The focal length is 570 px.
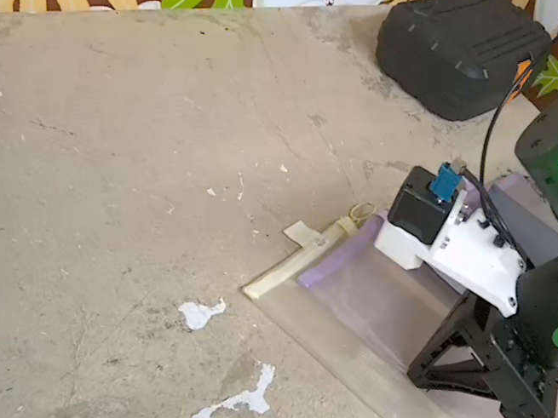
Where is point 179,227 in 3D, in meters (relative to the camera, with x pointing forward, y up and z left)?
(0.450, -0.015, 0.067)

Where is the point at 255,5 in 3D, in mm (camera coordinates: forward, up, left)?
(728, 221, 17)

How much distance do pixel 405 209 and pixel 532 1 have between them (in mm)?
620

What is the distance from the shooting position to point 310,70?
0.641m

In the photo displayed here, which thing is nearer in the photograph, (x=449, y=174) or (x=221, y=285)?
(x=449, y=174)

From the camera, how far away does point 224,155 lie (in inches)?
20.35

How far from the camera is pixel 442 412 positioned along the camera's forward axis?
0.384m

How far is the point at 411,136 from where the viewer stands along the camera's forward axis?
0.607 metres

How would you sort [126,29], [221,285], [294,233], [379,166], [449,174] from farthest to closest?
[126,29], [379,166], [294,233], [221,285], [449,174]

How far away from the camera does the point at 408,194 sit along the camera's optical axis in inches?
12.45

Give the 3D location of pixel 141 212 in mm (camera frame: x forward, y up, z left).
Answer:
(454, -5, 92)

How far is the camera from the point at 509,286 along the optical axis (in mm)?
316

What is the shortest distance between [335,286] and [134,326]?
5.60 inches

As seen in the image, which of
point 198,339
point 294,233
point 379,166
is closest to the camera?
point 198,339

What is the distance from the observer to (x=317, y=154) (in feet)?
1.796

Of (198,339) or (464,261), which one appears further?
(198,339)

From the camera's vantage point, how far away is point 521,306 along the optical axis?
0.307 metres

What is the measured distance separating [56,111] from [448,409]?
14.37 inches

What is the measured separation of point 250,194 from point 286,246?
5.6 cm

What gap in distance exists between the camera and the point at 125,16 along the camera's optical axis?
61.7 cm

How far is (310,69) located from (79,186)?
0.936 ft

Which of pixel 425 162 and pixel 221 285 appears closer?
pixel 221 285

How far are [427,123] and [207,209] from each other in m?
0.287
